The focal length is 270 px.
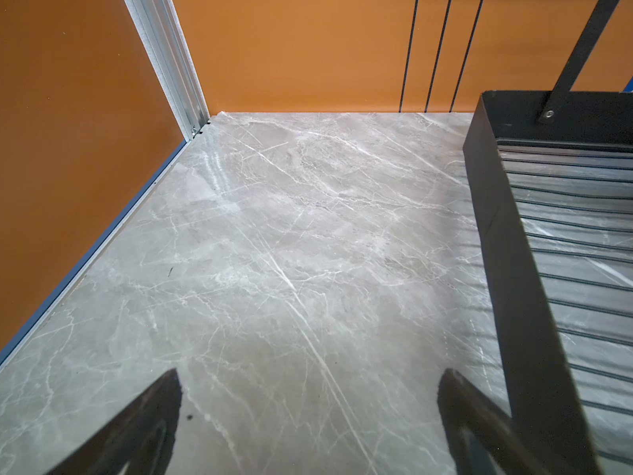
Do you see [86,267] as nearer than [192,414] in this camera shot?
No

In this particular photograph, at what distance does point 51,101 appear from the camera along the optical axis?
25.4 centimetres

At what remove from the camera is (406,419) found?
0.493 ft

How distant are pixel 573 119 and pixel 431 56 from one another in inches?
7.22

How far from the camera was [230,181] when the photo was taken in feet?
0.988

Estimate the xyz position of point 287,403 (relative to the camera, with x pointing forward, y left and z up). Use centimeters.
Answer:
(15.9, 1.7, -9.2)

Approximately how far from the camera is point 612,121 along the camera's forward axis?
25.1cm

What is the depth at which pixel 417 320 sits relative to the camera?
0.185 m

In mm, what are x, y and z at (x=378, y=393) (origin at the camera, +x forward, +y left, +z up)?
(159, -36, -86)

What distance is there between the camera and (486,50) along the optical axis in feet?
1.126

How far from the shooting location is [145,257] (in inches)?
9.35

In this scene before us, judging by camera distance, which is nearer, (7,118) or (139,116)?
(7,118)

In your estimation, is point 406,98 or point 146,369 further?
point 406,98

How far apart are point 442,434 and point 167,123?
48.1 cm

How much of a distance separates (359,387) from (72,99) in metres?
0.378

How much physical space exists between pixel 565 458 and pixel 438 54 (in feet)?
1.318

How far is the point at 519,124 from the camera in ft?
0.882
